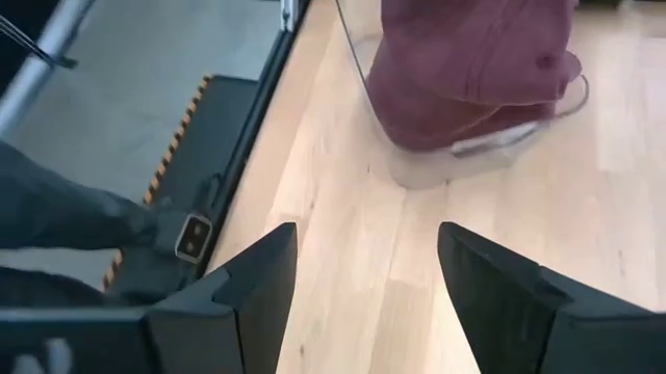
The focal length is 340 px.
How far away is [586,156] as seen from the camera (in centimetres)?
36.1

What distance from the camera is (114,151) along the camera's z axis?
1732 mm

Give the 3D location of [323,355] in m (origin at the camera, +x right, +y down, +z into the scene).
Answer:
(-0.007, 0.158, 0.319)

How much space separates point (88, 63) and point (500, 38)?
248.6 cm

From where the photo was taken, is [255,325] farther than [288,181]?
No

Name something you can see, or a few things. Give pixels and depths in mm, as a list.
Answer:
- maroon hat (468, 62): 262 mm

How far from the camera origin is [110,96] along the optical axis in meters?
1.900

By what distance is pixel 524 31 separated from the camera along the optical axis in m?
0.241

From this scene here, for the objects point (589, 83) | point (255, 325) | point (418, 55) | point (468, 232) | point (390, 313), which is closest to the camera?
point (255, 325)

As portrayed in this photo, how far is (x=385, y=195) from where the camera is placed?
0.375m

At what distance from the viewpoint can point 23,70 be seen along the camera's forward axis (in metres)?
2.046

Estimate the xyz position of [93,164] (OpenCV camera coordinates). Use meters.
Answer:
(-1.214, -0.125, 1.714)

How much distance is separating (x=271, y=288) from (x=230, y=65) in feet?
6.328

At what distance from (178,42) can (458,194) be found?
6.931ft

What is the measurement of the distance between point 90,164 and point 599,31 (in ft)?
6.681

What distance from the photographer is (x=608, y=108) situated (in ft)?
1.244

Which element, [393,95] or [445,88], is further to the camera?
[393,95]

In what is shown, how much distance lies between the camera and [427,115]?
31.8 cm
